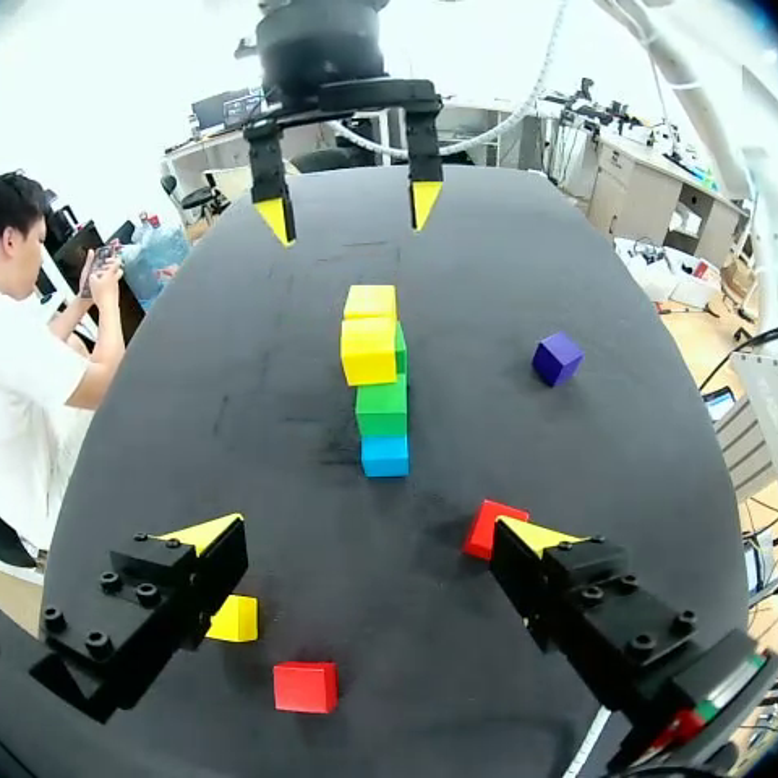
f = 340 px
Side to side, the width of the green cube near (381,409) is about 3.1 cm.
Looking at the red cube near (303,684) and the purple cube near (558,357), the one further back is the purple cube.
